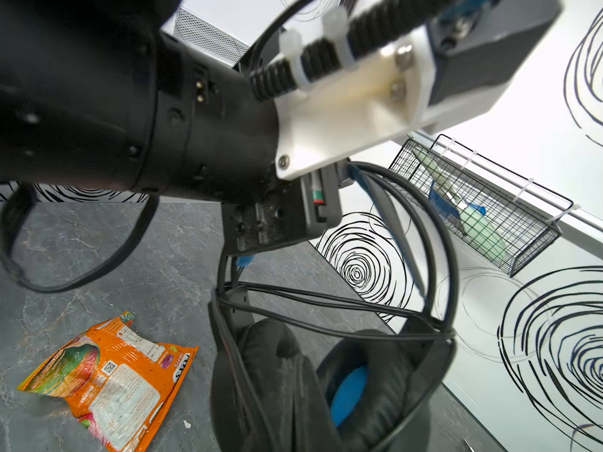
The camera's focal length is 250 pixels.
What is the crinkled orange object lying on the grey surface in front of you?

A snack or candy packet

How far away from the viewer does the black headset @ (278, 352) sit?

19.7 centimetres.

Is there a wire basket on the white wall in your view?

Yes, a wire basket is mounted on the wall.

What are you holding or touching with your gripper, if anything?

Black headphones

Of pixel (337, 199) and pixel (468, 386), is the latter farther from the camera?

Yes.

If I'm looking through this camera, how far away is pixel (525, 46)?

7.6 centimetres.

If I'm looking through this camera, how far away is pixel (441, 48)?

7.6 centimetres.

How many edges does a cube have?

Twelve

